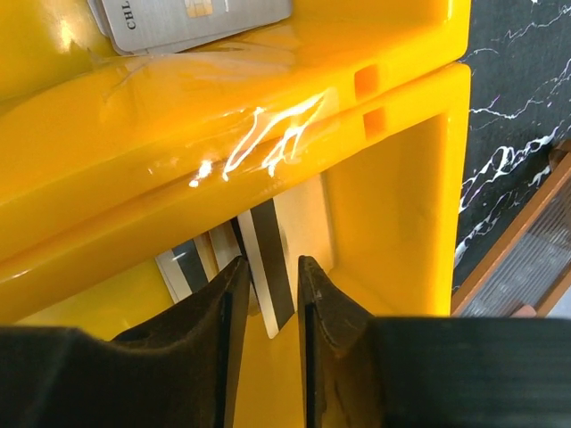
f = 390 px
What's the depth of the silver-grey card located at (189, 18) in this frame? About 12.0 cm
is the striped card located at (265, 241) closer than 6 cm to the camera No
How far from the camera would you say pixel (68, 270) is? About 6.5 cm
depth of pixel (132, 314) About 16.5 cm
How far would I have to move to get from pixel (132, 314) to pixel (111, 200) in a straight line? About 11.5 cm
